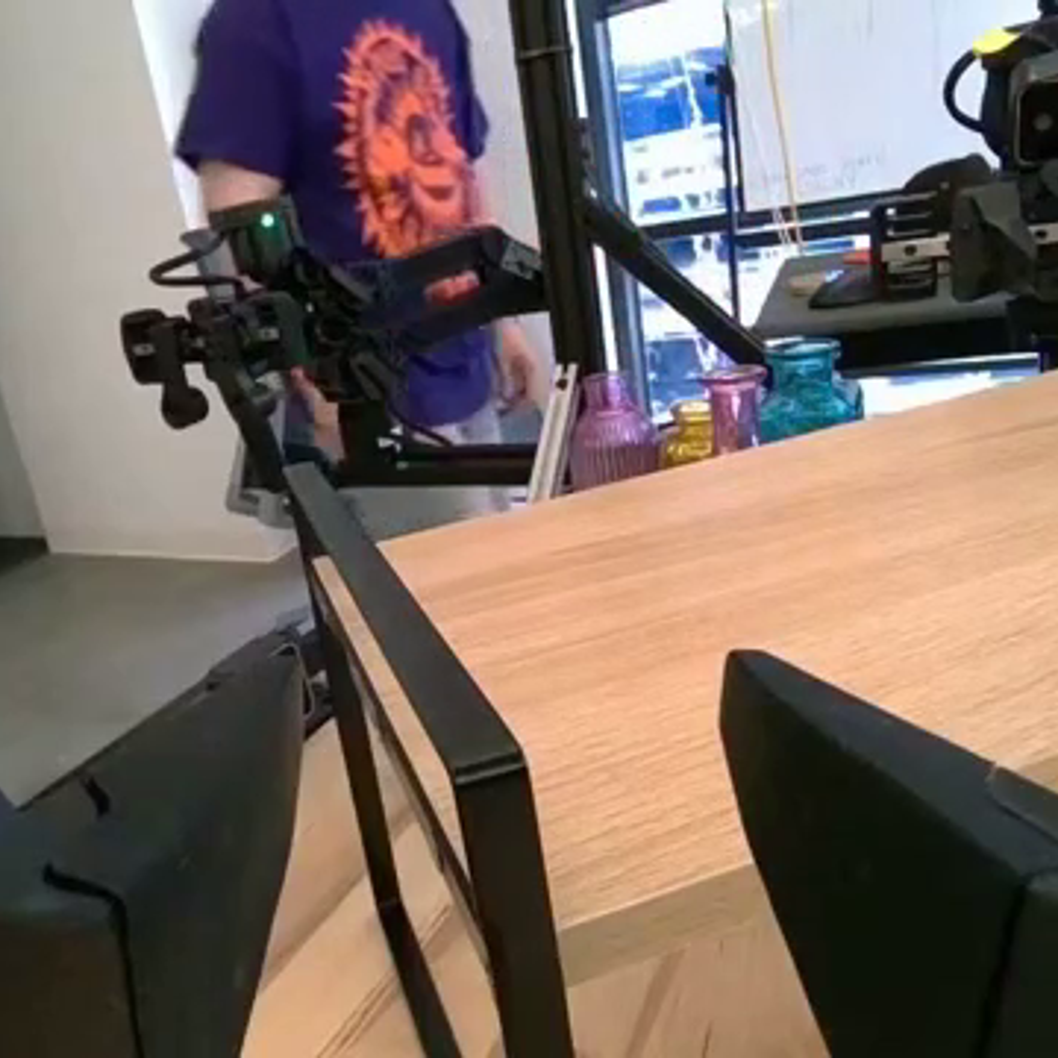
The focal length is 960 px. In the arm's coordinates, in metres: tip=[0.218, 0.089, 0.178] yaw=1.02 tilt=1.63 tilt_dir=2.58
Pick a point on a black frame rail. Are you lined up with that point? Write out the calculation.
Black frame rail: pixel (504, 897)
Going straight down, the gripper lands at: (569, 1037)
Offset right in the picture ≈ -0.006 m
Offset up in the picture ≈ 0.016 m
Picture right, in the arm's axes = (cos(yaw), sin(yaw)) = (cos(1.02), sin(1.02)) = (0.523, 0.852)
Picture up, in the arm's axes = (-sin(yaw), cos(yaw)) = (-0.852, 0.523)
Move = offset right × picture right + offset up × picture up = -0.006 × (0.523, 0.852) + 0.016 × (-0.852, 0.523) = (-0.017, 0.003) m
Goal = tip + move = (0.218, 0.089) + (-0.017, 0.003) = (0.201, 0.092) m
Length of the move = √((-0.017)² + 0.003²) = 0.017 m
Lined up (within 0.02 m)? 0.017 < 0.02, so yes
